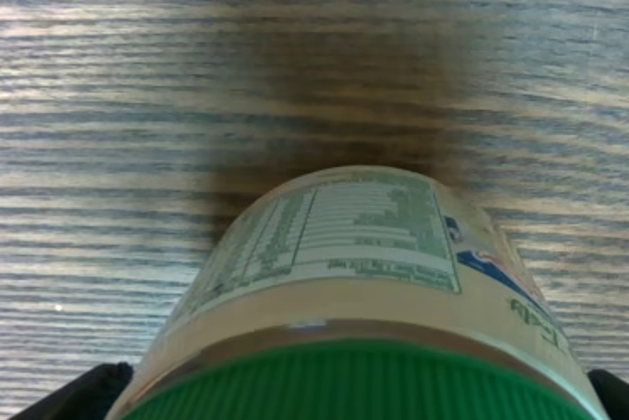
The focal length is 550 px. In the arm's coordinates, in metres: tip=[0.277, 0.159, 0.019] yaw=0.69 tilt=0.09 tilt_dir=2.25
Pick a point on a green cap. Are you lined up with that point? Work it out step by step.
Green cap: pixel (334, 419)
Going straight down, the gripper lands at: (357, 313)
Offset right in the image ≈ -0.002 m
Offset up in the image ≈ 0.028 m (as if seen from straight overhead; perspective puts the point's pixel below the landing spot)
Image right, in the arm's axes = (cos(yaw), sin(yaw)) = (cos(0.69), sin(0.69)) = (0.771, 0.637)
Image up, in the arm's axes = (-sin(yaw), cos(yaw)) = (-0.637, 0.771)
Move = offset right × image right + offset up × image up = -0.002 × (0.771, 0.637) + 0.028 × (-0.637, 0.771) = (-0.019, 0.020) m
Goal = tip + move = (0.277, 0.159) + (-0.019, 0.020) = (0.258, 0.179) m
Length of the move = √((-0.019)² + 0.020²) = 0.028 m
Lined up (within 0.02 m)? 0.028 ≥ 0.02, so no
